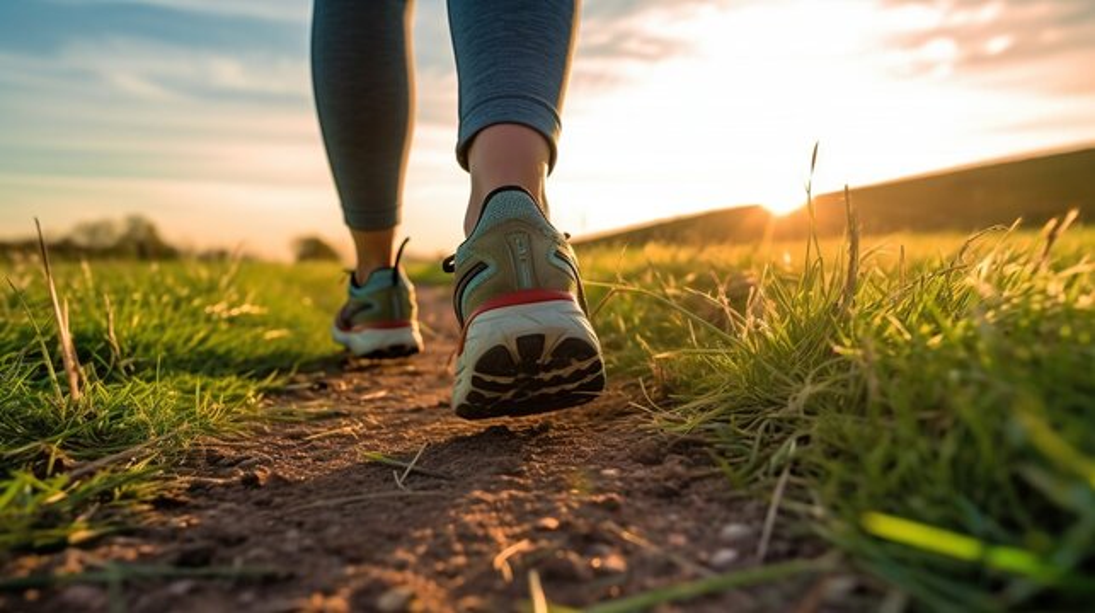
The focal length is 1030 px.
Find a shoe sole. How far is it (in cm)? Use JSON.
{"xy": [528, 361], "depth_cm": 61.5}
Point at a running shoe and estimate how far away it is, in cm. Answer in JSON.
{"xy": [520, 315], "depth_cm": 61.9}
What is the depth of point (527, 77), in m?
0.668
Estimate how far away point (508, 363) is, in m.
0.614
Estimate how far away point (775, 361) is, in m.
0.613
